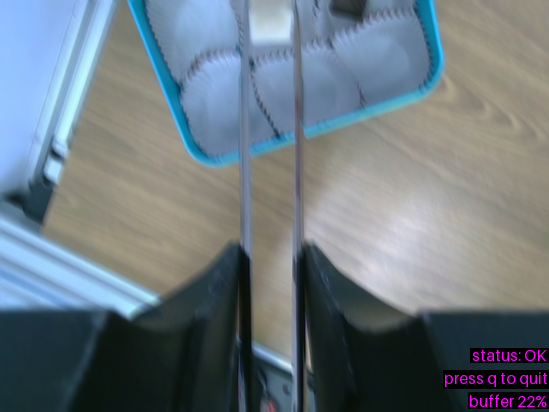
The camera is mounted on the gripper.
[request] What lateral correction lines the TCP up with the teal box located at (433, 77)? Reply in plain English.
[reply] Just about 10.6 cm right.
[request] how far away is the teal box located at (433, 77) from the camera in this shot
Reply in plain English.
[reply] Looks like 22.0 cm.
